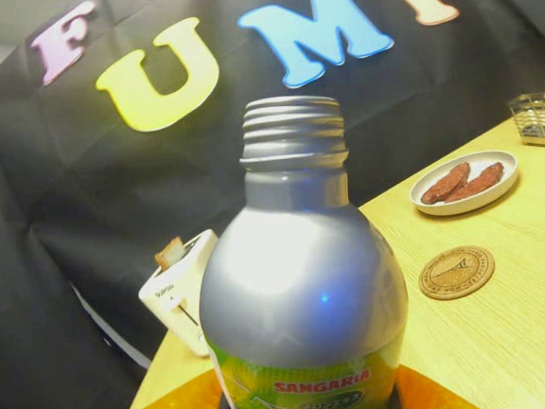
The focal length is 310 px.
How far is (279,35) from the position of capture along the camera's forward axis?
0.66 meters

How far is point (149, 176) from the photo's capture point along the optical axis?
69.7 centimetres

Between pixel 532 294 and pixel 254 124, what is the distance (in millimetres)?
271

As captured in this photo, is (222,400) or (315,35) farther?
(315,35)

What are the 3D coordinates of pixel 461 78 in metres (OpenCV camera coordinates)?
(0.489, -0.418, 0.666)

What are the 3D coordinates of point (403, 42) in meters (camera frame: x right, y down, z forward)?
(0.316, -0.503, 0.655)

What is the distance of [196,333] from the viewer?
367mm

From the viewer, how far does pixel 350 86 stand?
0.67m

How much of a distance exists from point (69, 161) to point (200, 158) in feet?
1.23

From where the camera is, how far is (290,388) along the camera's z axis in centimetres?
6.9

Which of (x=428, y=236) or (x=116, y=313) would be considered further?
(x=116, y=313)

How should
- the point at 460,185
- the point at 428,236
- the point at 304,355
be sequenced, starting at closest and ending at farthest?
1. the point at 304,355
2. the point at 428,236
3. the point at 460,185

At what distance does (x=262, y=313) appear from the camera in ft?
0.23

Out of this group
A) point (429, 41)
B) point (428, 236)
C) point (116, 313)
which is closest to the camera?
point (428, 236)

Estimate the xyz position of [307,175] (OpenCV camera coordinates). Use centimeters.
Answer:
(0.9, -0.9, 7.8)

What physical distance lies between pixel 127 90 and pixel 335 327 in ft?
2.64

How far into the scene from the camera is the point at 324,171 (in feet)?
0.26

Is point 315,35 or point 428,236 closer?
point 428,236

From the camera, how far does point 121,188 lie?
27.52 inches

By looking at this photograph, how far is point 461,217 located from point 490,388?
302 millimetres

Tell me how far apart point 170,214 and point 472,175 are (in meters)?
0.65

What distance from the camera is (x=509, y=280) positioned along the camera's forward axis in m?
0.22

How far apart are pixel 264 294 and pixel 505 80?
1018 mm
